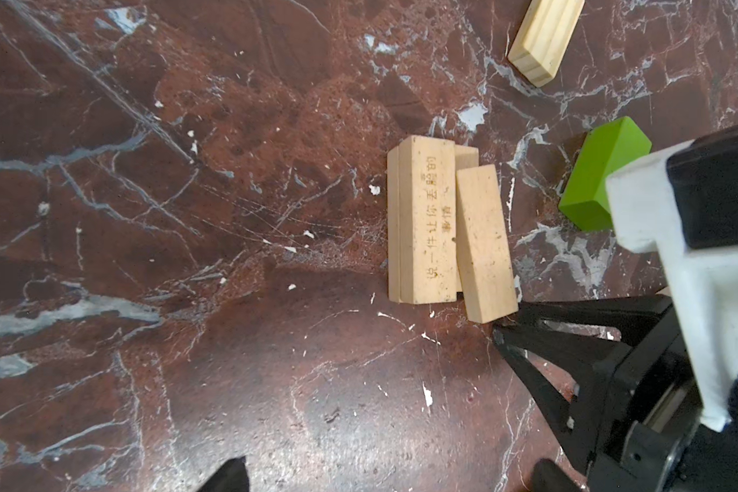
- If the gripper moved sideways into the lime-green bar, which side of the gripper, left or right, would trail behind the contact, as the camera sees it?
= left
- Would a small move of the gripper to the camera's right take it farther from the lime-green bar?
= no
